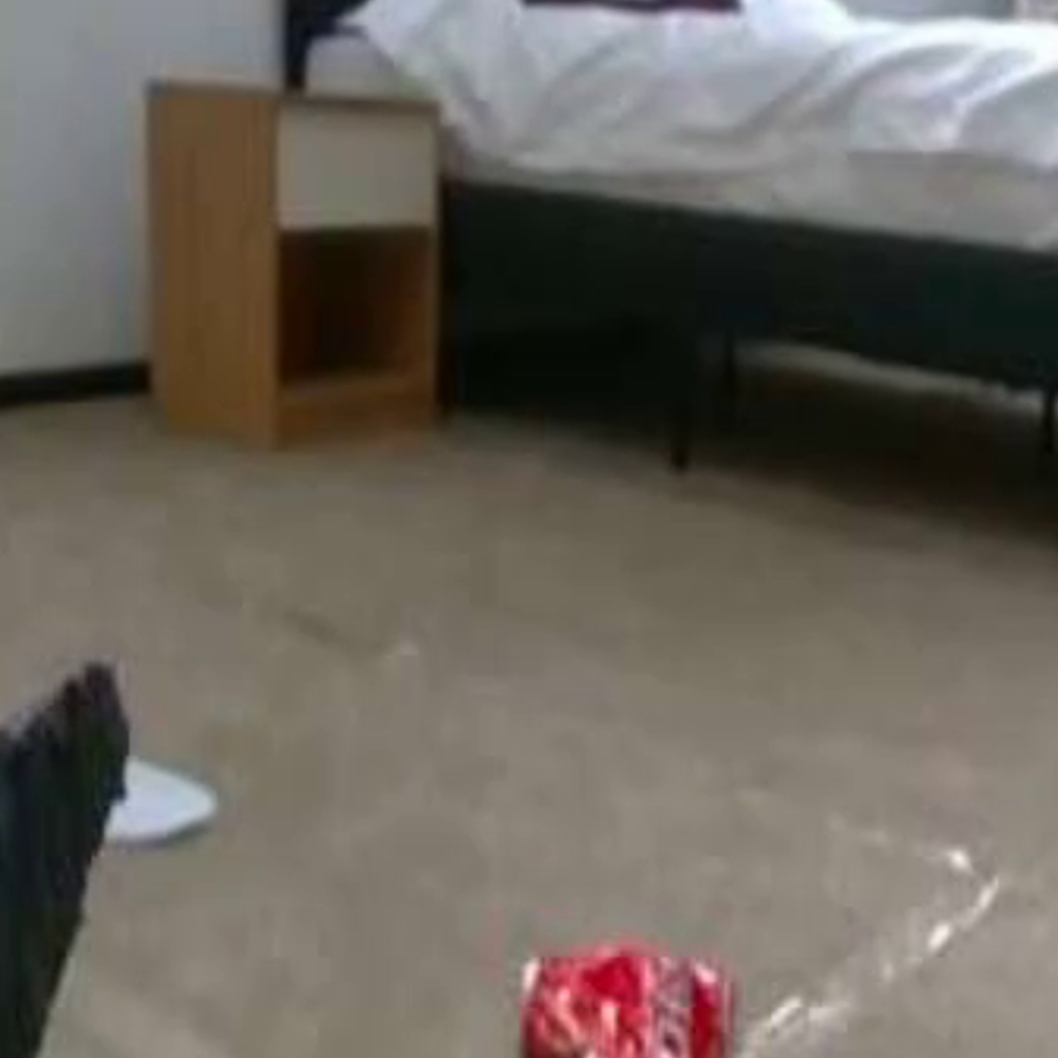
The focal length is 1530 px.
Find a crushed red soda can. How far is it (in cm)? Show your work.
Position in the image: (625, 1018)
Edges: (519, 1006), (731, 1037)
Apparent size = √((731 − 519)² + (1037 − 1006)²) = 214 px
True size ≈ 13.2 cm
Distance = focal length × true size / apparent size = 1530 × 13.2 / 214 = 94.4 cm
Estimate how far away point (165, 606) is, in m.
1.761
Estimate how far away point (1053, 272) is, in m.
2.190
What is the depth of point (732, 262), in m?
2.511
